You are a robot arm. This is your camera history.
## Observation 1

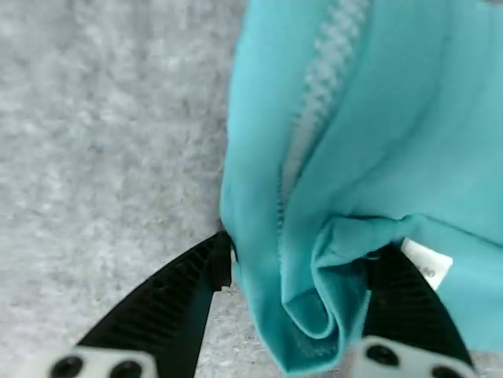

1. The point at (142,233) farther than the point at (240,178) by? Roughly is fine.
~21 millimetres
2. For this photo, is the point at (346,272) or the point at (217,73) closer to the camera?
the point at (217,73)
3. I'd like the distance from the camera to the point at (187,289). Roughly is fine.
~99 millimetres
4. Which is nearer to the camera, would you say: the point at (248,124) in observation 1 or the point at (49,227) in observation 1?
the point at (248,124) in observation 1
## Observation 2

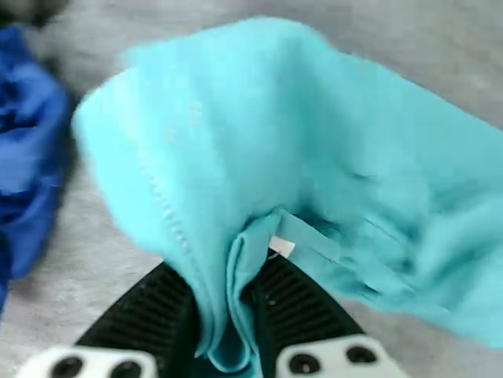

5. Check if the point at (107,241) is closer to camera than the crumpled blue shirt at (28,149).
nope
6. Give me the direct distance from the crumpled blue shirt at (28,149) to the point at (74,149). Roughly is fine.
~21 millimetres
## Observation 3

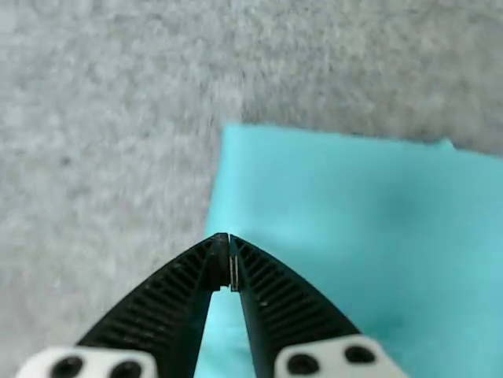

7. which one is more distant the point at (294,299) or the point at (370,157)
the point at (370,157)
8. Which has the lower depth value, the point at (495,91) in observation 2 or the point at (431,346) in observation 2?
the point at (495,91) in observation 2
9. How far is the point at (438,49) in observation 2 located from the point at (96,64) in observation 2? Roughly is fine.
~158 millimetres
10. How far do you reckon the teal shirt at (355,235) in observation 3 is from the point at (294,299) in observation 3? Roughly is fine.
~69 millimetres
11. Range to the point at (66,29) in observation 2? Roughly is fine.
~162 millimetres
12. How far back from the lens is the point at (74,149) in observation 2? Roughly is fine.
~177 millimetres
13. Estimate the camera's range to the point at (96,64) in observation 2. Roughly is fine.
~166 millimetres
